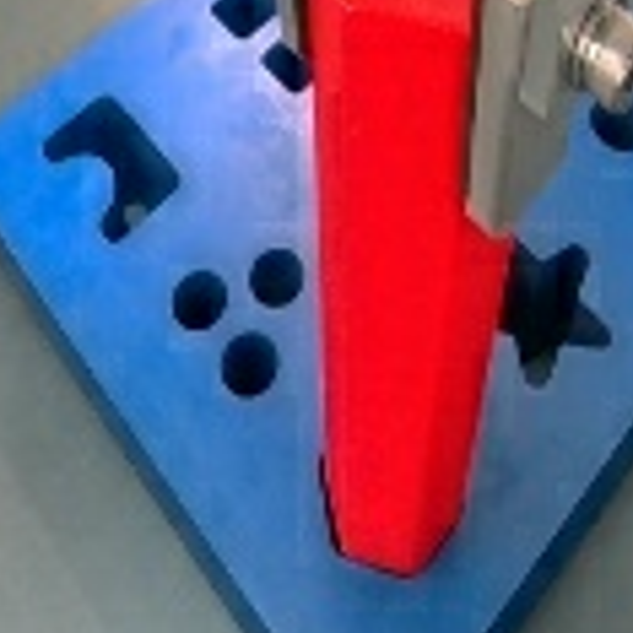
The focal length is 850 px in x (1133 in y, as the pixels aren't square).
Prompt: What's nearer the camera in this picture, pixel 35,565 or pixel 267,424? Return JSON.
Response: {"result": "pixel 267,424"}

Prompt: Camera distance of pixel 495,29, in inches? Return JSON.
Response: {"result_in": 4.2}

Prompt: I'd like to know how much farther pixel 29,511 is than pixel 624,343 from where the camera is. Measure in inches. Return JSON.
Response: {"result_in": 1.8}

Prompt: How far from the camera would you say pixel 538,73 is, in inches? Return JSON.
Response: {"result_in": 4.2}

Prompt: how far is it pixel 29,511 to pixel 495,29
Measure in inches. Return JSON.
Response: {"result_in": 10.0}

